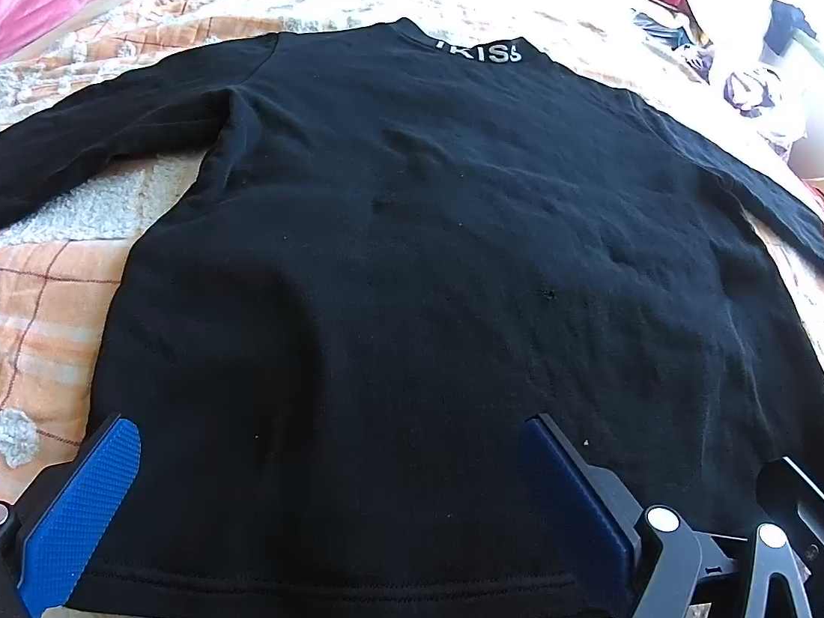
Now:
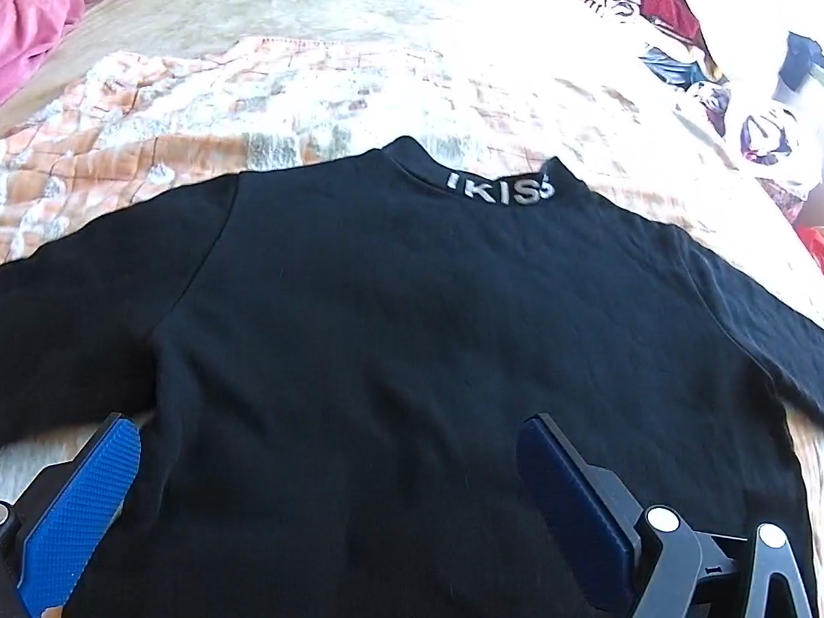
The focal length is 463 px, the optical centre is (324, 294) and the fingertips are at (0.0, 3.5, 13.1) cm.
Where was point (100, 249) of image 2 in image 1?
[174, 69]
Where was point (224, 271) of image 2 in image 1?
[273, 73]
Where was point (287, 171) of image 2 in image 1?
[314, 33]
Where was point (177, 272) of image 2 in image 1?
[239, 72]
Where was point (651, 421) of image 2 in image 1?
[614, 187]
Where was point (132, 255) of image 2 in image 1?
[202, 69]
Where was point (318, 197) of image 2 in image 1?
[340, 45]
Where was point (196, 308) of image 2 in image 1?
[257, 85]
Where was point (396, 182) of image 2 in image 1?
[398, 41]
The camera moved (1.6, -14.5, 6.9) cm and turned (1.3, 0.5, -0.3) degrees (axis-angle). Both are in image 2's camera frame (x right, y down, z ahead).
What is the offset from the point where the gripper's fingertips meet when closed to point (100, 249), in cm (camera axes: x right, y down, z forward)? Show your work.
In image 1: (174, 69)
Lens distortion: too large to triangulate
Depth by eye ≈ 25.6 cm
Right of the camera ≈ -13.6 cm
Down from the camera ≈ -2.7 cm
From the fingertips = (right, down, depth) − fingertips = (-13.6, -2.7, 25.6) − (0.0, 3.5, 13.1) = (-13.6, -6.2, 12.5) cm
Would the fingertips close on that exact spot? no
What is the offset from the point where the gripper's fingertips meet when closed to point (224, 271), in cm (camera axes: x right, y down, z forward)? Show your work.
In image 1: (273, 73)
Lens distortion: too large to triangulate
Depth by eye ≈ 24.8 cm
Right of the camera = (x − centre x) × depth / focal length = (224 − 324) × 24.8 / 463 = -5.4 cm
Down from the camera = (y − centre y) × depth / focal length = (271 − 294) × 24.8 / 463 = -1.2 cm
From the fingertips = (right, down, depth) − fingertips = (-5.4, -1.2, 24.8) − (0.0, 3.5, 13.1) = (-5.4, -4.7, 11.7) cm
Would the fingertips close on that exact spot? no
